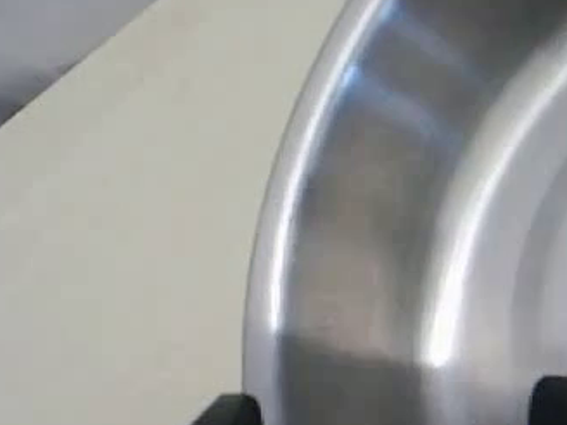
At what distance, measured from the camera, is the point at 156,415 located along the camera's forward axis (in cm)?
23.9

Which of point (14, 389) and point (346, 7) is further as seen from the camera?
point (14, 389)

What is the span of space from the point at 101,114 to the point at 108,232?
1.73 inches

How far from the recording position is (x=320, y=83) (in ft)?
0.552

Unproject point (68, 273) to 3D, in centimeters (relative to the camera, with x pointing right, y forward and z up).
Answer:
(-6.9, 28.4, -2.0)

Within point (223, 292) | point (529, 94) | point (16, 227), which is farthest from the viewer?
point (16, 227)

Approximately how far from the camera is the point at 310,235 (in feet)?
0.537

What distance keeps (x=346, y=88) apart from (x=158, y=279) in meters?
0.109

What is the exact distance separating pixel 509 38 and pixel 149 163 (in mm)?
133

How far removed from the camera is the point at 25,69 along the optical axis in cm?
30.2

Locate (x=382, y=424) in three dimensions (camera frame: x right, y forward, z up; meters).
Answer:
(0.019, 0.160, -0.040)

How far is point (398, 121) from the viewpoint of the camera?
172 millimetres

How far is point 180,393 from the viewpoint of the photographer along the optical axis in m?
0.236

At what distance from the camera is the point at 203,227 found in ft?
0.810

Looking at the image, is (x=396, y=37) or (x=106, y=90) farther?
(x=106, y=90)

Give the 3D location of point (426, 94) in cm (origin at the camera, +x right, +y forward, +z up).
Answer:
(2.9, 17.3, 2.4)

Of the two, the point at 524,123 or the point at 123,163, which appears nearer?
the point at 524,123

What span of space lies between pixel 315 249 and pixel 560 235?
0.051 metres

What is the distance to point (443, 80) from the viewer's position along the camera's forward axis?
0.568 feet

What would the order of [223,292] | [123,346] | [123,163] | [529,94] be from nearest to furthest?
[529,94] → [223,292] → [123,346] → [123,163]

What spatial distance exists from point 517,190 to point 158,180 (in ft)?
0.410

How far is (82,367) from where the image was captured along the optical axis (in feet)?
0.874

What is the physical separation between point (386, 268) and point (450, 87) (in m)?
0.040
